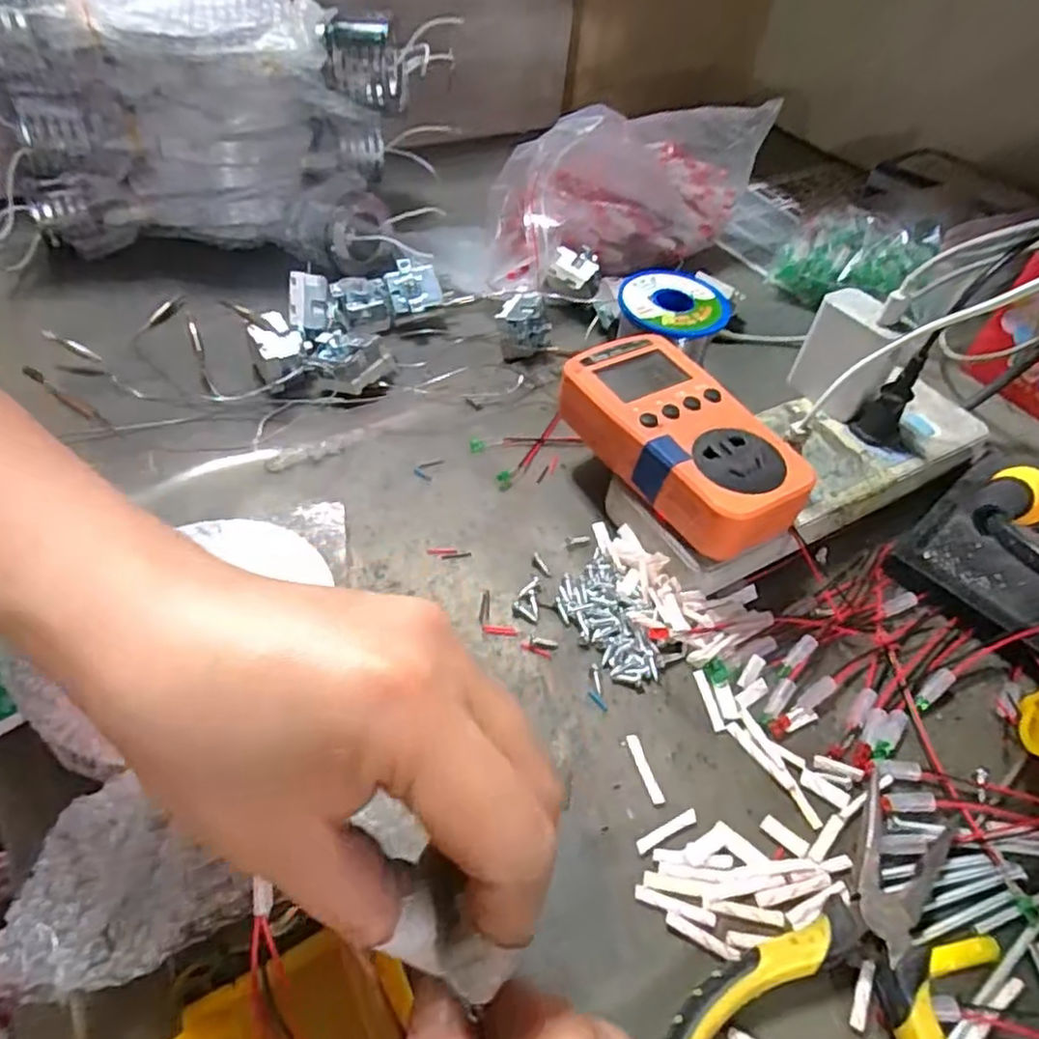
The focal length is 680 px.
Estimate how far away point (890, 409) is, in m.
0.357
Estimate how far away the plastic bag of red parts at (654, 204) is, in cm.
50.6
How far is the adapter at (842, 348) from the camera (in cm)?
37.9
